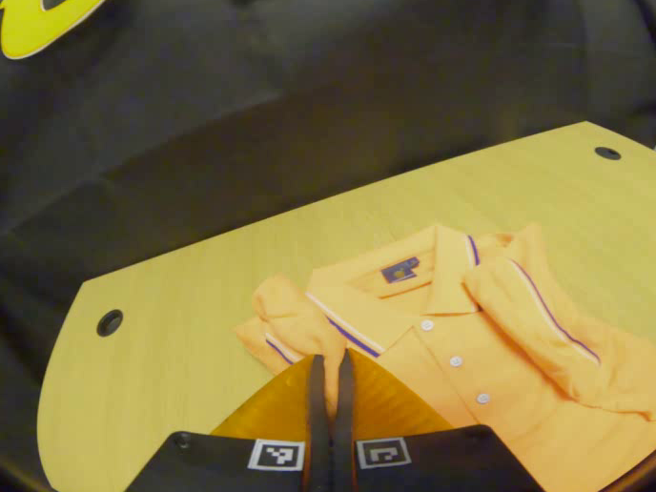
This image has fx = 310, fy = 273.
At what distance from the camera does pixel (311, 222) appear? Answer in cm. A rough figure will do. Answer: ~44 cm
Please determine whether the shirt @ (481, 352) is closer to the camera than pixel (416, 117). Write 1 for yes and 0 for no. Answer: 1
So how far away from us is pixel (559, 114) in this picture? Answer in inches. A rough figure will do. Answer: ~18 in
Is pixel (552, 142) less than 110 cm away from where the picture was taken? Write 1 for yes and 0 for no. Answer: 1
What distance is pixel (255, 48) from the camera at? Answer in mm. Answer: ~322 mm
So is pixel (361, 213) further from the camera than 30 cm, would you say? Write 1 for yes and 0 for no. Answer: 1
